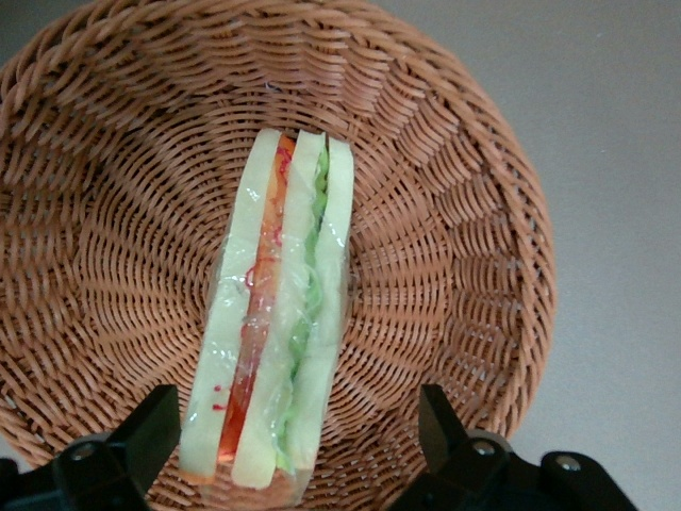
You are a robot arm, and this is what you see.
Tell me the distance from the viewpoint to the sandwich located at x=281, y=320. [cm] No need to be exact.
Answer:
About 16 centimeters
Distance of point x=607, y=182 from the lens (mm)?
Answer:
About 238 millimeters
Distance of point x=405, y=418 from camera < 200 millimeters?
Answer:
No
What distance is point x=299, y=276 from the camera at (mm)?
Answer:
About 161 millimeters
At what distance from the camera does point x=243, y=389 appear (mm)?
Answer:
About 151 millimeters
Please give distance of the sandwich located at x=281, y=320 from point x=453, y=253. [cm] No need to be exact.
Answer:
About 12 centimeters
